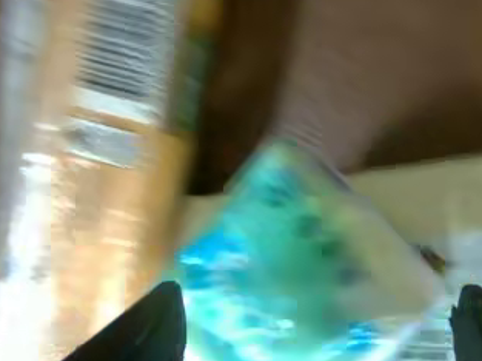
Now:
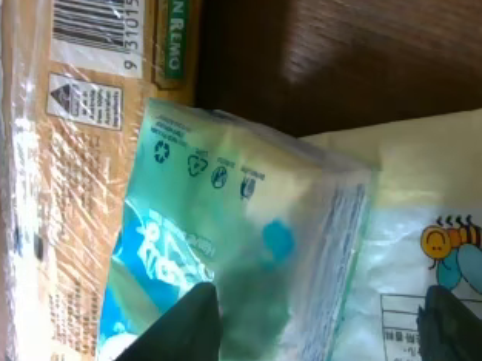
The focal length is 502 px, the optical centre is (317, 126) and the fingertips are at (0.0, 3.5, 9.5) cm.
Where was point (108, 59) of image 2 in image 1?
[128, 107]
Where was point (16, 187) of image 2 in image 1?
[12, 218]
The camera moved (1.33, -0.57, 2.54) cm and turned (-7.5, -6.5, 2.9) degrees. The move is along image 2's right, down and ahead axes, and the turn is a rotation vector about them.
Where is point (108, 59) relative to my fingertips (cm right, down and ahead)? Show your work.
In image 1: (128, 107)
Lens distortion: small
Without the rotation = (128, 107) rotated by (7.5, 6.5, -2.9) degrees = (186, 50)
Disparity in x = 186 - 108 = 78 px
Pixels from centre = 186 - 317 = -131 px
Depth = (focal length * move right - pixels from centre * move ahead) / disparity = (502 * 1.33 - (-131) * 2.54) / 78 = (667.66 - (-332.74)) / 78 = 1000.4 / 78 = 12.8 cm
Right of the camera = (x - centre x) * depth / focal length = (108 - 317) * 12.8 / 502 = -5.3 cm
Down from the camera = (y - centre y) * depth / focal length = (59 - 126) * 12.8 / 502 = -1.7 cm
From the fingertips = (right, down, depth) - fingertips = (-5.3, -1.7, 12.8) - (0.0, 3.5, 9.5) = (-5.3, -5.2, 3.3) cm
Between the fingers? no
